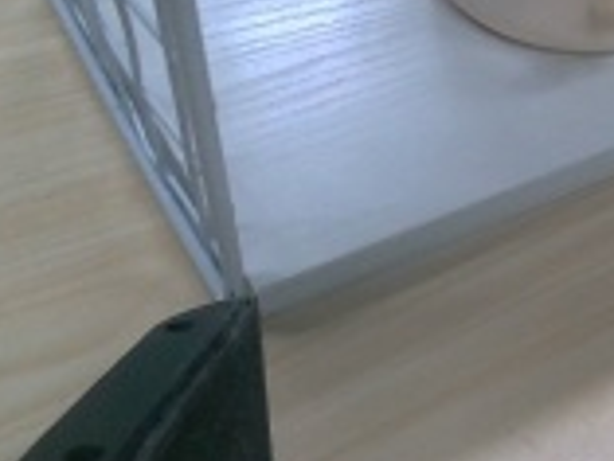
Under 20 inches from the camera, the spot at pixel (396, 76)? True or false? true
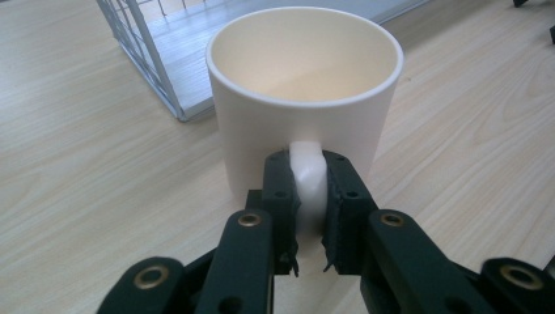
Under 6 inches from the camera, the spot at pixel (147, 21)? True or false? false
